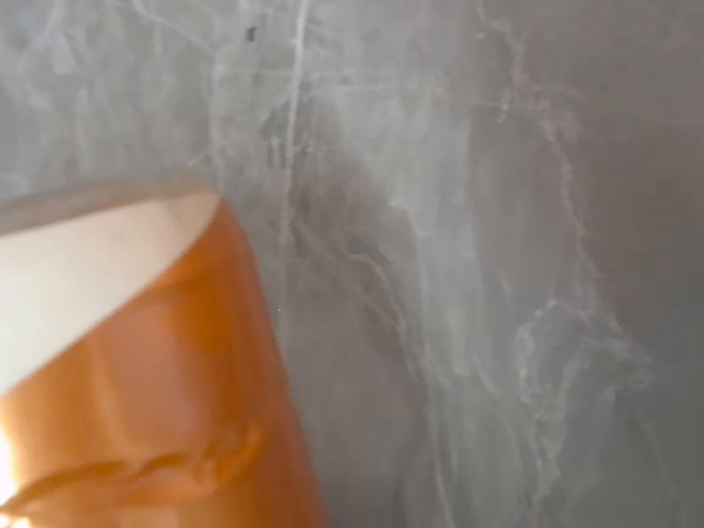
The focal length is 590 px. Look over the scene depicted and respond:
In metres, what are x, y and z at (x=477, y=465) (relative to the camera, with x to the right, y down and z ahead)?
(0.024, 0.038, 0.130)

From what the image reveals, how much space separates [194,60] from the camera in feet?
0.408

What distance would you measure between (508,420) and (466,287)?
1.05 inches

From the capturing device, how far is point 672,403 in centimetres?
14.2

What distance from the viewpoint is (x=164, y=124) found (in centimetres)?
12.1

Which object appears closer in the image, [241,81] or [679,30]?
[241,81]

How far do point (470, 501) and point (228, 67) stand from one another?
99 mm

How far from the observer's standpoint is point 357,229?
129mm

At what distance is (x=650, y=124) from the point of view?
15.0cm

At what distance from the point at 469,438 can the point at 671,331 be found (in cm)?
4.9

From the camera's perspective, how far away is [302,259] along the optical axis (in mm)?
125

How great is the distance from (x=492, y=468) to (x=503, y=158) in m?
0.062

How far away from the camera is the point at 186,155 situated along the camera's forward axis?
12.1cm

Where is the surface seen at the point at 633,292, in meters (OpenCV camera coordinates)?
(0.057, 0.006, 0.144)

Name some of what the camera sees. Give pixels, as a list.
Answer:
- brown bottle (86, 474)

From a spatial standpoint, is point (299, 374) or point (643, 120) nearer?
point (299, 374)

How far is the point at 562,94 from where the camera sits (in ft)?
0.477
